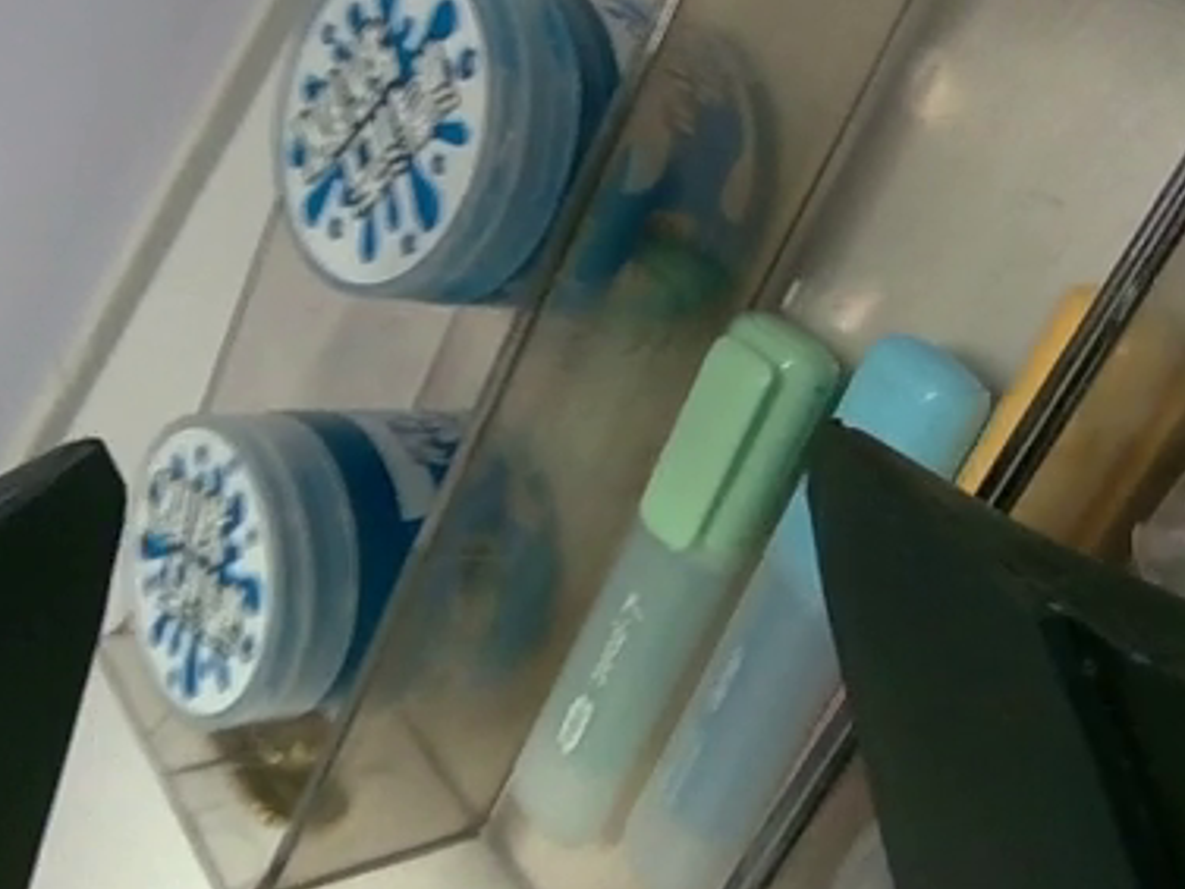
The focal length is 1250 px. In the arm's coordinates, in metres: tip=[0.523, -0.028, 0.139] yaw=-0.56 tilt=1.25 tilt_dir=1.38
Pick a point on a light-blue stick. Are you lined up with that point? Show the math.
Light-blue stick: pixel (916, 400)
Going straight down, the gripper lands at: (916, 490)
Error right in the image ≈ 0.011 m
Error up in the image ≈ 0.013 m
Image right, in the arm's axes = (cos(yaw), sin(yaw)) = (cos(-0.56), sin(-0.56)) = (0.847, -0.531)
Image up, in the arm's axes = (-sin(yaw), cos(yaw)) = (0.531, 0.847)
Move = error right × image right + error up × image up = 0.011 × (0.847, -0.531) + 0.013 × (0.531, 0.847) = (0.016, 0.005) m
Target = tip + move = (0.523, -0.028) + (0.016, 0.005) = (0.539, -0.023) m
Distance to move = √(0.016² + 0.005²) = 0.017 m
Lined up (within 0.02 m)? 0.017 < 0.02, so yes
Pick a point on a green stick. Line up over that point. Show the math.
Green stick: pixel (674, 582)
Going straight down, the gripper lands at: (916, 490)
Error right in the image ≈ -0.043 m
Error up in the image ≈ -0.015 m
Image right, in the arm's axes = (cos(yaw), sin(yaw)) = (cos(-0.56), sin(-0.56)) = (0.847, -0.531)
Image up, in the arm's axes = (-sin(yaw), cos(yaw)) = (0.531, 0.847)
Move = error right × image right + error up × image up = -0.043 × (0.847, -0.531) + (-0.015) × (0.531, 0.847) = (-0.044, 0.010) m
Target = tip + move = (0.523, -0.028) + (-0.044, 0.010) = (0.479, -0.018) m
Distance to move = √((-0.044)² + 0.010²) = 0.045 m
Already lined up (within 0.02 m)? 0.045 ≥ 0.02, so no
